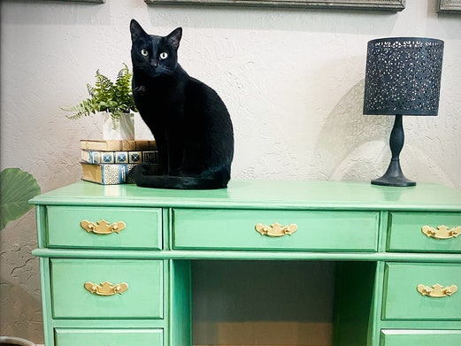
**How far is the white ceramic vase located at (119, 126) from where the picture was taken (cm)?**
approx. 190cm

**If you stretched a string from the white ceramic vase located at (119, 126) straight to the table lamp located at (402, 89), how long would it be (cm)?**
approx. 74cm

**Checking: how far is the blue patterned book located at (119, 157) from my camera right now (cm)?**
approx. 188cm

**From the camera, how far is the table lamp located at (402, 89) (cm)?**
approx. 188cm

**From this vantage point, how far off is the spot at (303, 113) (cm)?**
approx. 211cm

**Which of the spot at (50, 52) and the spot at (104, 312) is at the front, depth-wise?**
the spot at (104, 312)

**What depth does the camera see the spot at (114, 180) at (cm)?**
approx. 187cm

